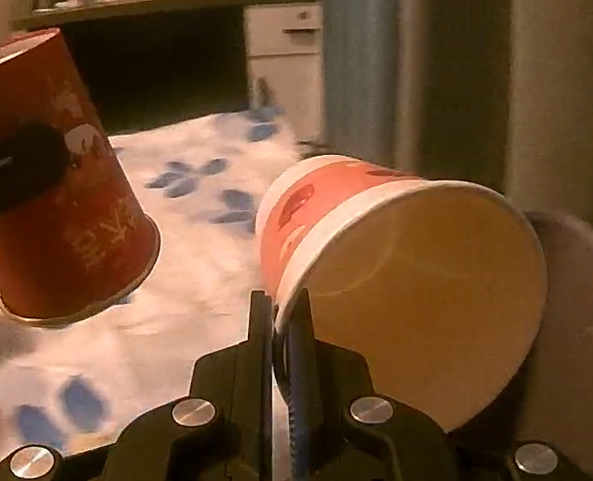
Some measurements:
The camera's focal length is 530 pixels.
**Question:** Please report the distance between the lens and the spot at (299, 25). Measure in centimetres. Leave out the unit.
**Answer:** 136.3

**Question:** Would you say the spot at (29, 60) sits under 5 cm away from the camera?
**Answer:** no

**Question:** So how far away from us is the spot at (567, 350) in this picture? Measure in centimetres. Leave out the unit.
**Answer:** 37.1

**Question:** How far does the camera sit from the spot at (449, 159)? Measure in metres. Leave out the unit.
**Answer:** 0.473

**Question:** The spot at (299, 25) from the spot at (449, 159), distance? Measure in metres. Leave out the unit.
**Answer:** 1.036

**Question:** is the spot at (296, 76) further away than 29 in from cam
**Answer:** yes

